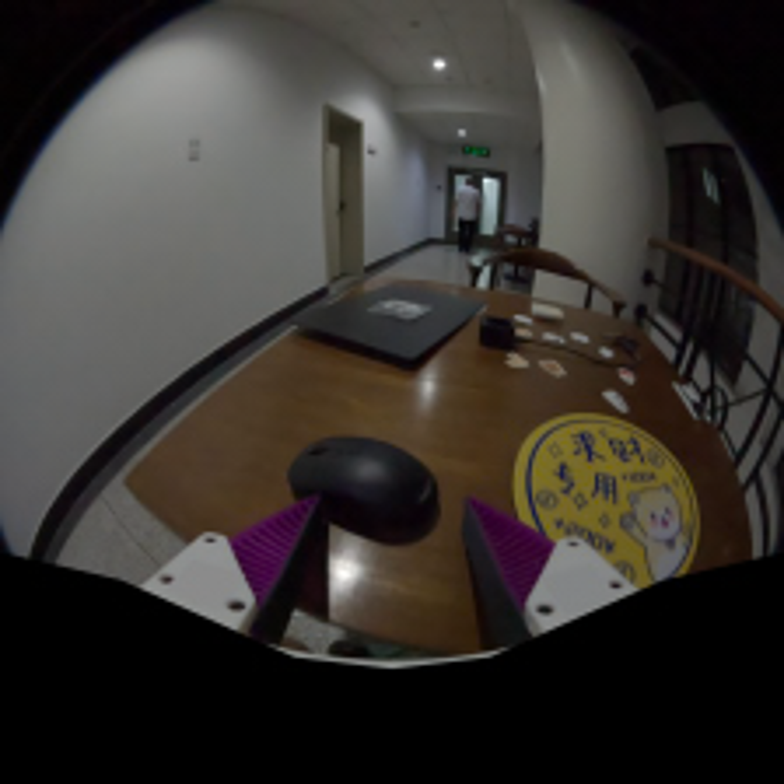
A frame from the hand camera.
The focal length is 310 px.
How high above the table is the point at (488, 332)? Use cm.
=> 2.2
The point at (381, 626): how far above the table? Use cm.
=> 0.0
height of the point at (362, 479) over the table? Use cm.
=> 4.0
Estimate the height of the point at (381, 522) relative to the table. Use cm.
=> 1.9
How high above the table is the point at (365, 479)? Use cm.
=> 4.0
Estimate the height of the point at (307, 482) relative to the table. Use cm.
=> 2.7
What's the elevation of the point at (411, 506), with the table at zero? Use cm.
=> 2.5
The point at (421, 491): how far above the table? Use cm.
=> 2.8
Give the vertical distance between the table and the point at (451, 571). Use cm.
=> 0.0
